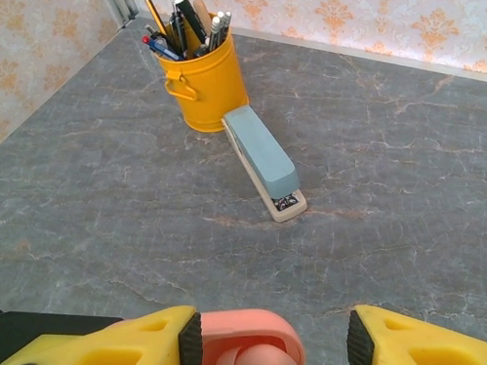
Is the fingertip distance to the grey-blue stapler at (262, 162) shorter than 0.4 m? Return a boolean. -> true
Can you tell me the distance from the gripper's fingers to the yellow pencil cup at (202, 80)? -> Distance is 0.378 m.
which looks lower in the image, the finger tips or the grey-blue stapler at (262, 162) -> The finger tips are lower in the image.
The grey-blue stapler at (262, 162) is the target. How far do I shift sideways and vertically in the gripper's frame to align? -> You'd move 0.012 m to the left and 0.079 m down.
